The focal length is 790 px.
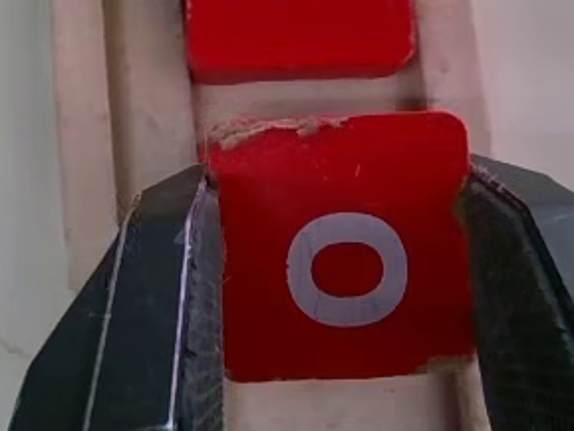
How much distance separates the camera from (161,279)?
0.237 ft

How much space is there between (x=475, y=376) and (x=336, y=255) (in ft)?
0.103

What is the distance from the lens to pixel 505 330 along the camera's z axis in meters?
0.082

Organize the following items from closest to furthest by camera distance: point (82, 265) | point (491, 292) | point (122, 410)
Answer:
1. point (122, 410)
2. point (491, 292)
3. point (82, 265)

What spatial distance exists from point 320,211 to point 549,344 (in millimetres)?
36

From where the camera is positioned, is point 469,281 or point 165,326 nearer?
point 165,326

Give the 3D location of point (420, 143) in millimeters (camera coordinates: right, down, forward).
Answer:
(16, -9, 97)

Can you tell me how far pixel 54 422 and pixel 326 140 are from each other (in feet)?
0.160

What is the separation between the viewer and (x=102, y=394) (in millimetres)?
63

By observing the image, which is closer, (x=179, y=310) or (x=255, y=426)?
(x=179, y=310)

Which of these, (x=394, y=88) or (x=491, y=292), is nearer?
(x=491, y=292)

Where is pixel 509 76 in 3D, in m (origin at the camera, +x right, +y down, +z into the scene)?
(0.034, -0.022, 0.120)

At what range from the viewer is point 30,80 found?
0.376 ft

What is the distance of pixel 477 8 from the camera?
4.73 inches

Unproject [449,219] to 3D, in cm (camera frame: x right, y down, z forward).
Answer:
(2.0, 0.0, 9.8)

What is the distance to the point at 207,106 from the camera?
0.113m

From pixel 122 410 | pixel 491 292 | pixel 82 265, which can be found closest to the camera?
pixel 122 410

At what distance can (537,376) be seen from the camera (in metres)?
0.072

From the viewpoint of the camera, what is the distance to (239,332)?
9.9cm

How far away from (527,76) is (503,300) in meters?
0.051

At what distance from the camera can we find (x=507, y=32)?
12.1 cm

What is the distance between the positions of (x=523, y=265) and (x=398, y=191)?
0.025 m
